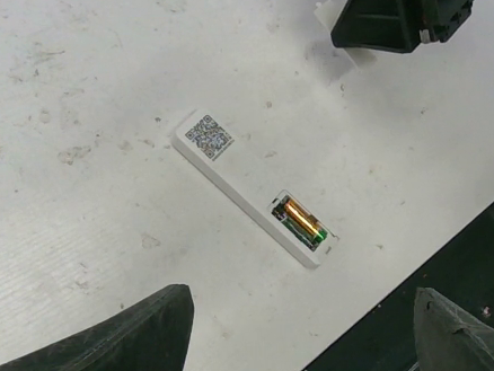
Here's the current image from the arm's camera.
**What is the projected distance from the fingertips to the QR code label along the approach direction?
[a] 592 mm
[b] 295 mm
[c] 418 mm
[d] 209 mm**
[d] 209 mm

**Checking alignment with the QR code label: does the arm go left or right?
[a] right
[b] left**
[b] left

